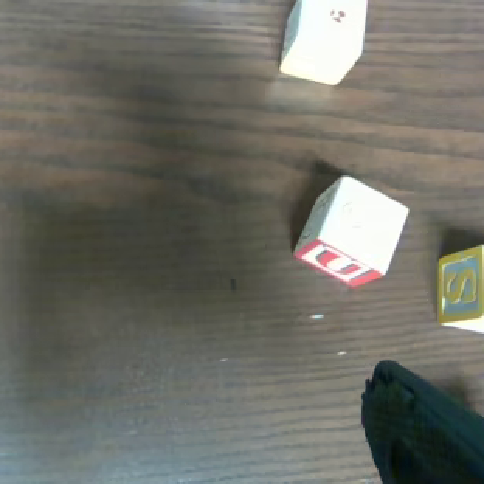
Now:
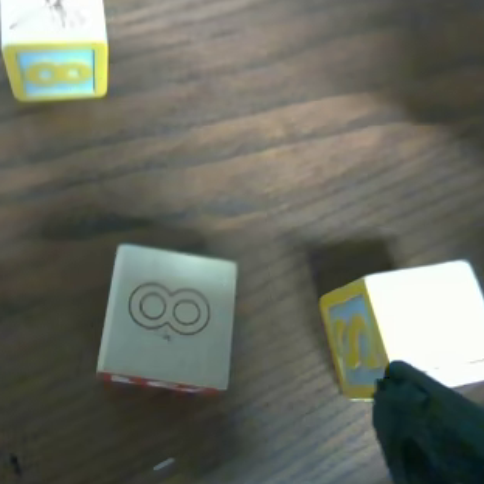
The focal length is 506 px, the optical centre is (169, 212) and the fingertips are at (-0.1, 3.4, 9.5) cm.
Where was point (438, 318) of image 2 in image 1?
out of view
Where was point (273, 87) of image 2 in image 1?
[448, 114]
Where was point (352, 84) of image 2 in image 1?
out of view
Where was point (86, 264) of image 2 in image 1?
[300, 185]
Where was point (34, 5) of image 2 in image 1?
[323, 16]
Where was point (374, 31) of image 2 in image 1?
out of view
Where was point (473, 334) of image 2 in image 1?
out of view
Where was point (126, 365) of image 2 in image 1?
[332, 240]
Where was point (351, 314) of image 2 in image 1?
[463, 268]
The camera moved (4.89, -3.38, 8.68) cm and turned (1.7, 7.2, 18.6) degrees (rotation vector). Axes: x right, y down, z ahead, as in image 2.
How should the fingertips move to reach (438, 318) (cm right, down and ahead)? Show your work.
In image 1: out of view, so can't triangulate
Estimated depth ≈ 12.4 cm
Right of the camera = (x - centre x) · depth / focal length = (438 - 169) · 12.4 / 506 = 6.6 cm
Down from the camera = (y - centre y) · depth / focal length = (318 - 212) · 12.4 / 506 = 2.6 cm
From the fingertips = (right, down, depth) - fingertips = (6.6, 2.6, 12.4) - (-0.1, 3.4, 9.5) = (6.7, -0.8, 2.9) cm
Is that point where the fingertips would close? no
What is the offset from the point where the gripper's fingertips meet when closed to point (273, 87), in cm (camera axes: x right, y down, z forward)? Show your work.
In image 1: (448, 114)
Lens distortion: small
Without the rotation = (448, 114) rotated by (-1.7, -7.2, -18.6) degrees = (330, 65)
Shift in x = 330 - 273 = 57 px
Pixels from centre = 330 - 169 = 161 px
Depth = (focal length · move right - pixels from centre · move ahead) / shift = (506 · 4.89 - 161 · 8.68) / 57 = (2474.34 - 1397.48) / 57 = 1076.86 / 57 = 18.9 cm
Right of the camera = (x - centre x) · depth / focal length = (273 - 169) · 18.9 / 506 = 3.9 cm
Down from the camera = (y - centre y) · depth / focal length = (87 - 212) · 18.9 / 506 = -4.7 cm
From the fingertips = (right, down, depth) - fingertips = (3.9, -4.7, 18.9) - (-0.1, 3.4, 9.5) = (4.0, -8.1, 9.4) cm
Is that point where the fingertips would close? no
